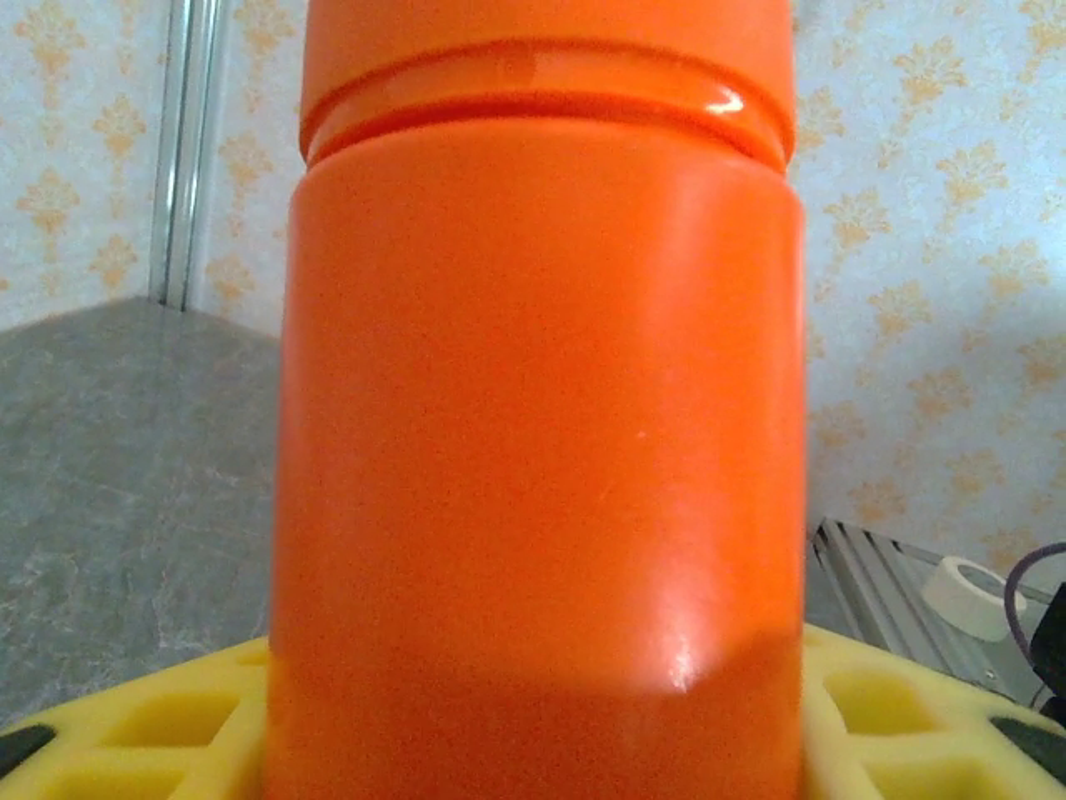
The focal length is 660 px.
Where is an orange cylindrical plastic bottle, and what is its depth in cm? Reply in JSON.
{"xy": [538, 554], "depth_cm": 5.0}
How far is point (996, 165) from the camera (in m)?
0.550
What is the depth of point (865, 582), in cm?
57.5
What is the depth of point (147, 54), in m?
0.576
